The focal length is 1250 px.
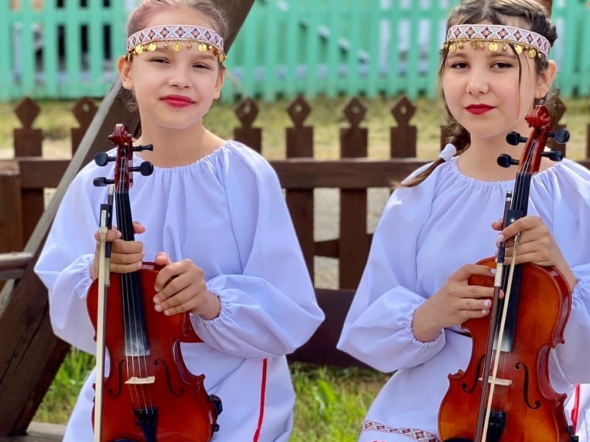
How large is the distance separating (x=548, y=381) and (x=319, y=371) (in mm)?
3151

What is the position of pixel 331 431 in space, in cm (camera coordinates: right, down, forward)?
(14, 78, 461)

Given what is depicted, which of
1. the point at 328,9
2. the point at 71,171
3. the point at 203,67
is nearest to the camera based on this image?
the point at 203,67

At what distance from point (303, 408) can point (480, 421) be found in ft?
8.89

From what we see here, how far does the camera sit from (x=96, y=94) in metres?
12.3

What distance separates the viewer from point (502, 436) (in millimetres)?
2396

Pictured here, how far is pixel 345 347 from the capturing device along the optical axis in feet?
9.08

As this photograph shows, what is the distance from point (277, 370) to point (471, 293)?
1.99ft

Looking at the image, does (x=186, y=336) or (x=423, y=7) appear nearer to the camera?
(x=186, y=336)

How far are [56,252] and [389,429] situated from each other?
2.94ft

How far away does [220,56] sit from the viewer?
2.85 m

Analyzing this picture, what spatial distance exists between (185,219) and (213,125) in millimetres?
8332

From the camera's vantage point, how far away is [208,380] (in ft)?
9.11

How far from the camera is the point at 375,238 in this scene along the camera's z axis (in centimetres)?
278

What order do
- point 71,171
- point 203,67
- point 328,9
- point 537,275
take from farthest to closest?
point 328,9
point 71,171
point 203,67
point 537,275

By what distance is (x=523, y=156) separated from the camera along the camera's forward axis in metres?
2.39

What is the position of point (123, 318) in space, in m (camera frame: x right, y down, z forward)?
(-0.36, 0.20, 2.60)

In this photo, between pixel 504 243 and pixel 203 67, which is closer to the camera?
pixel 504 243

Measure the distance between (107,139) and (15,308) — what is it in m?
0.52

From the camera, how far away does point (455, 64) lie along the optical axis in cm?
265

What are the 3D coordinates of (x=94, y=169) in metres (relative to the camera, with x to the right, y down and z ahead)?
(-0.48, -0.12, 2.97)

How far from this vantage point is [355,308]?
2.74 meters

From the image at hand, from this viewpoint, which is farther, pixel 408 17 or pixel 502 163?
pixel 408 17
